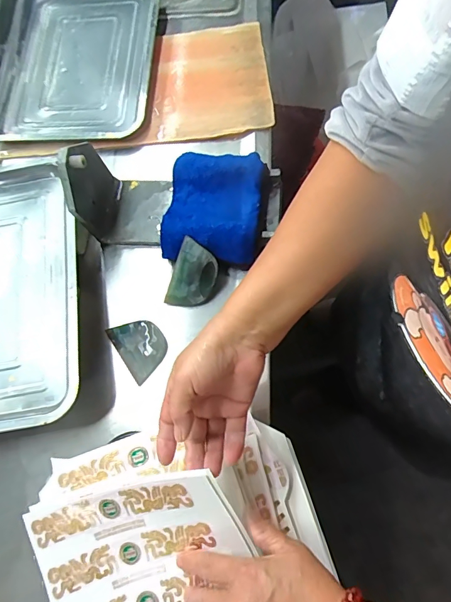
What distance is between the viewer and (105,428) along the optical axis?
1.594 ft

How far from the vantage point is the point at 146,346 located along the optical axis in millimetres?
505

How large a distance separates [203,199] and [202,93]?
8.89 inches

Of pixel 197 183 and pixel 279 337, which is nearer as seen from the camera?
pixel 279 337

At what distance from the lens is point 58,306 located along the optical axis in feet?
1.641

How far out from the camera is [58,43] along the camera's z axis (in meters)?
0.710

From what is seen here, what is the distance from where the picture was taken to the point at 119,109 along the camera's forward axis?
26.44 inches

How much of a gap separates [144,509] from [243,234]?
322mm

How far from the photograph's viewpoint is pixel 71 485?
416 millimetres

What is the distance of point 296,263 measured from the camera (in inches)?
12.91

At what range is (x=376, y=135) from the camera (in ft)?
0.949

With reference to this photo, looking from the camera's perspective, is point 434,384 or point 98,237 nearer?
point 434,384

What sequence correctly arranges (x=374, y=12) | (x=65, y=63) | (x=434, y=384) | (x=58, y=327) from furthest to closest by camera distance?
(x=374, y=12) → (x=65, y=63) → (x=58, y=327) → (x=434, y=384)

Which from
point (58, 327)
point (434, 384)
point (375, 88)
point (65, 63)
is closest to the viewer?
point (375, 88)

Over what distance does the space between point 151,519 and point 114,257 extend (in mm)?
336

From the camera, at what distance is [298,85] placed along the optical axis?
1.328 metres

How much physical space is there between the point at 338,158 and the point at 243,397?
219 millimetres

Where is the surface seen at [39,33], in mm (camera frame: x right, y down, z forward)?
(-351, -505, 746)

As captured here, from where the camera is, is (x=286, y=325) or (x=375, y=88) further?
(x=286, y=325)

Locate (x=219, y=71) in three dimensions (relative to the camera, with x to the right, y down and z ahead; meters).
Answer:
(-0.010, -0.372, 0.642)

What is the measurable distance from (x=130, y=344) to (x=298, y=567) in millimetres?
305

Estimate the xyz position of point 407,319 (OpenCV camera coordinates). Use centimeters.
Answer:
(15.2, 1.6, 33.1)

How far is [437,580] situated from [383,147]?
1.018 metres
